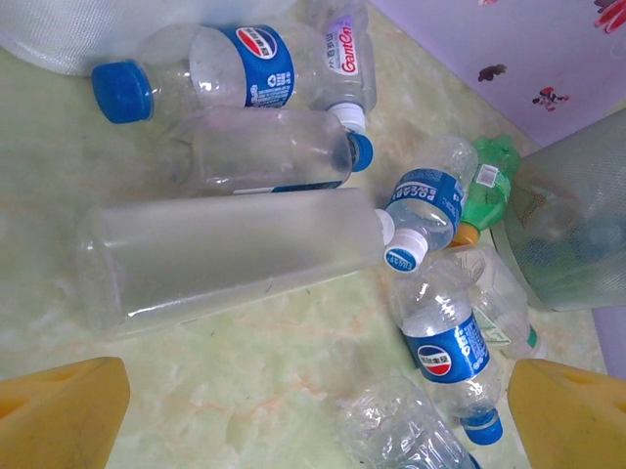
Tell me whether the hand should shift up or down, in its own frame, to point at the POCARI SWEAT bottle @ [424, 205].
down
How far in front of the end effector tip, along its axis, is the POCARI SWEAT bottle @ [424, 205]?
213 mm
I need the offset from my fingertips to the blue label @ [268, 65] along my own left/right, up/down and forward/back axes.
32 mm to the left; 48 mm up; 187 mm forward
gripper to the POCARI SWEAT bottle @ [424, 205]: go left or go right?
right
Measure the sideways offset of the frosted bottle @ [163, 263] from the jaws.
65 mm to the left
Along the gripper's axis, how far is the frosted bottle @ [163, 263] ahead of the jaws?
64 mm
